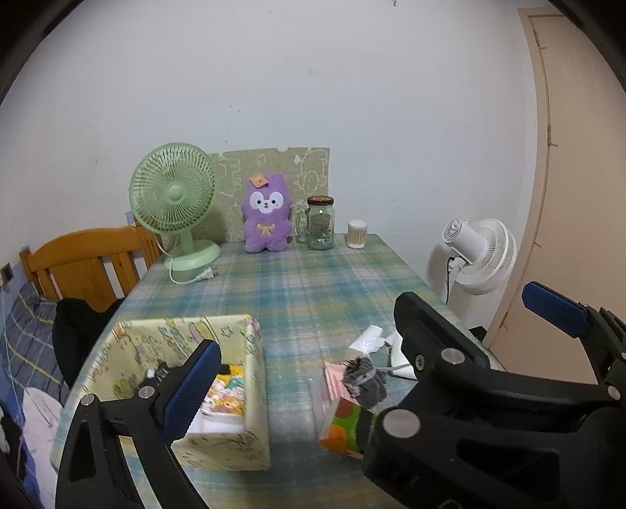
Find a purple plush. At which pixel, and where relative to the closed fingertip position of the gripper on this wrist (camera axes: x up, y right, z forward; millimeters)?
(268, 215), offset (189, -126, 490)

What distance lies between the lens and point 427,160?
0.706m

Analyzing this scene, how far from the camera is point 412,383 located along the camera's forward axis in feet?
0.957

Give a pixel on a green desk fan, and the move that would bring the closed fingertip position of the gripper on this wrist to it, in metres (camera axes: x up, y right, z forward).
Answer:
(172, 196), offset (0.202, -0.309, 0.304)

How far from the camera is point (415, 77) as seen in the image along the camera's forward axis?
551 millimetres

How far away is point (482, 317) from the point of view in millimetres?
1204

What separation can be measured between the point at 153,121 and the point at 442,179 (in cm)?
99.3

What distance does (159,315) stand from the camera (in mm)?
405

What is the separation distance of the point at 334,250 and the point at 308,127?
1.227ft

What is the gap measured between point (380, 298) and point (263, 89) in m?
0.639

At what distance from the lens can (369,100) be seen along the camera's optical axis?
0.587 metres

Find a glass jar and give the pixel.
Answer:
(321, 223)

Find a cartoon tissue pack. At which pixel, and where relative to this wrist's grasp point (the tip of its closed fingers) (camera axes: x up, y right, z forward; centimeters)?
(227, 388), offset (-10.0, -10.4, 11.7)

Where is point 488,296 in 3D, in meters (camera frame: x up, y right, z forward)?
(-0.127, 0.983, 1.107)

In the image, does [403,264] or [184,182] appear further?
[403,264]

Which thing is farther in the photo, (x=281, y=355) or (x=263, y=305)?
(x=263, y=305)

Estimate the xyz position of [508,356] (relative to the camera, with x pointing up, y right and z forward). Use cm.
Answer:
(-47.8, 112.4, 100.4)

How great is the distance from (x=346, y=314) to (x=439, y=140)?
2.332ft

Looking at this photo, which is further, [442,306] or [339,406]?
[442,306]

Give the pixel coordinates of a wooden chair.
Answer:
[90,259]

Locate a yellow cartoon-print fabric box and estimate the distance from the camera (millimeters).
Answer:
(250, 352), 221 millimeters

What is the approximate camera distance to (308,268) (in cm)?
57.9

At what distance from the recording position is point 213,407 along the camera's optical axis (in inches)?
8.80
